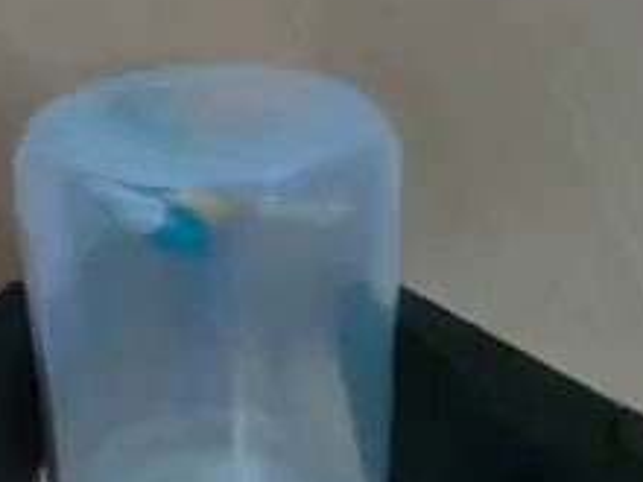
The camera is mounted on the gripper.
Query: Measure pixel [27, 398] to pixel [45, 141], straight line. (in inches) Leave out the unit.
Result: 1
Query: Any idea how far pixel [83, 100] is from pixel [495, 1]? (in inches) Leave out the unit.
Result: 2
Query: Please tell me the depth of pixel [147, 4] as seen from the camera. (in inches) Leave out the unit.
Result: 4
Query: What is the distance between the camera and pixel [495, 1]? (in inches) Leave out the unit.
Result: 4
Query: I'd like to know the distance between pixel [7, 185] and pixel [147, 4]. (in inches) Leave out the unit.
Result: 1
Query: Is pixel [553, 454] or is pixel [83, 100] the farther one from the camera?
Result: pixel [83, 100]
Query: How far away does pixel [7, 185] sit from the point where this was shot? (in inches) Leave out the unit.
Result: 4
